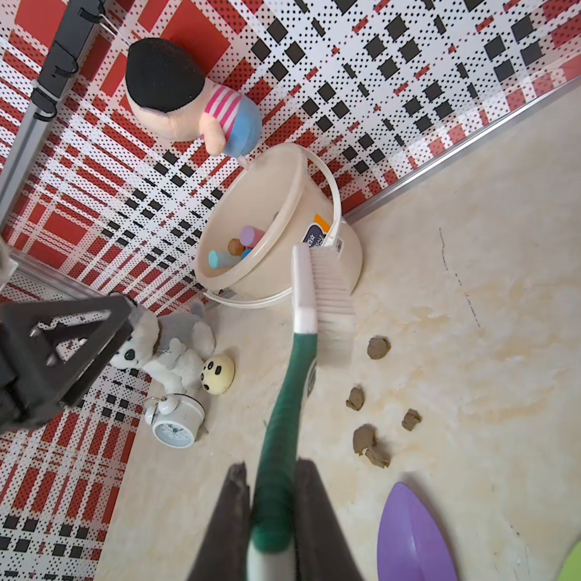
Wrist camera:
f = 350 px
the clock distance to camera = 592 millimetres.
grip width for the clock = 97 millimetres.
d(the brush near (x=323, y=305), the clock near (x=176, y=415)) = 501 millimetres.
